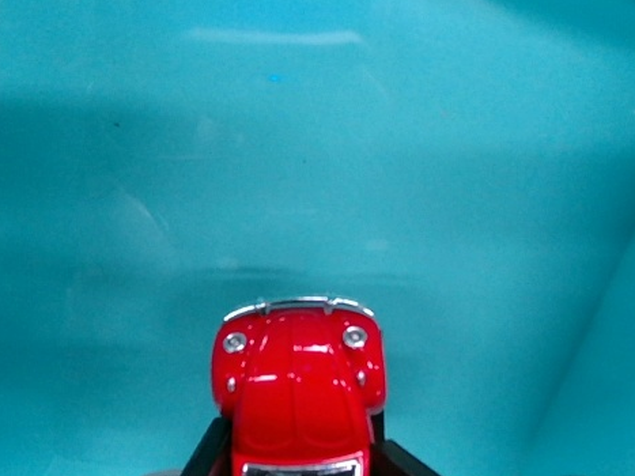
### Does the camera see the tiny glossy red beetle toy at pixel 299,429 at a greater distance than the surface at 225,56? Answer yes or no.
no

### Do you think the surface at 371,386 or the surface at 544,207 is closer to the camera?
The surface at 371,386 is nearer.

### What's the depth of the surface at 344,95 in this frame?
Its depth is about 6.5 inches.

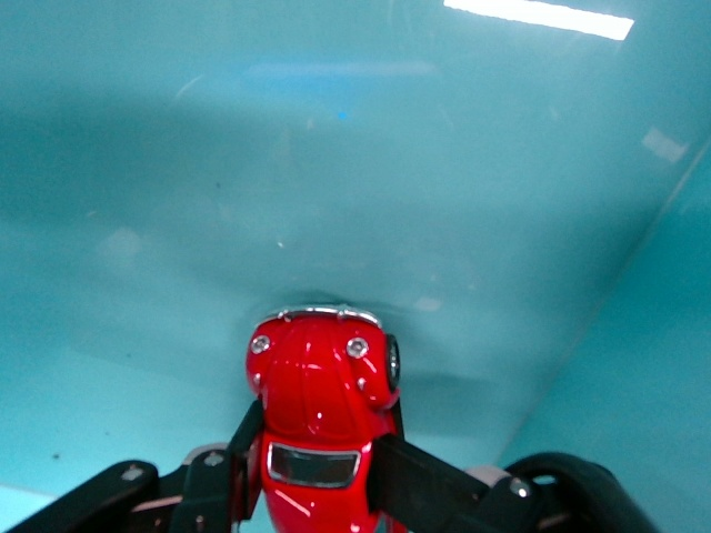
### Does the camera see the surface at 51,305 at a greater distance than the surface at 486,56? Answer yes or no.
yes

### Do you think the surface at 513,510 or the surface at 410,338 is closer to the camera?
The surface at 513,510 is nearer.

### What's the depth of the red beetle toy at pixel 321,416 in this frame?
Its depth is about 5.1 inches.

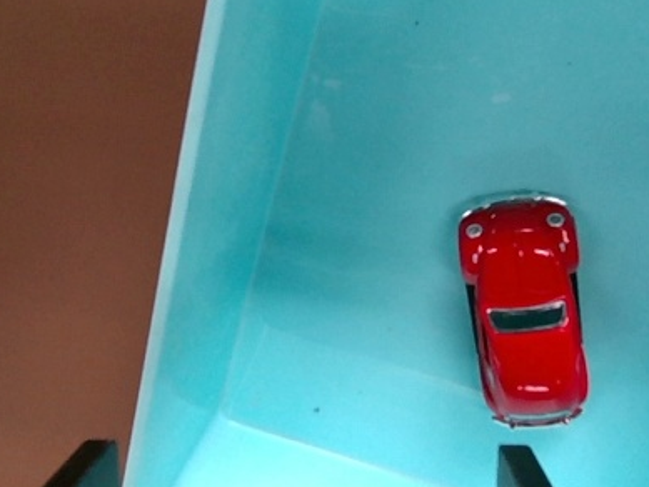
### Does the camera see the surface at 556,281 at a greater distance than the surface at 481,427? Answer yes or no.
no

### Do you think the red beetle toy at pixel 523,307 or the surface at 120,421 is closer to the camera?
The red beetle toy at pixel 523,307 is nearer.

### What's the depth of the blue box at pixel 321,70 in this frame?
Its depth is about 10.3 inches.

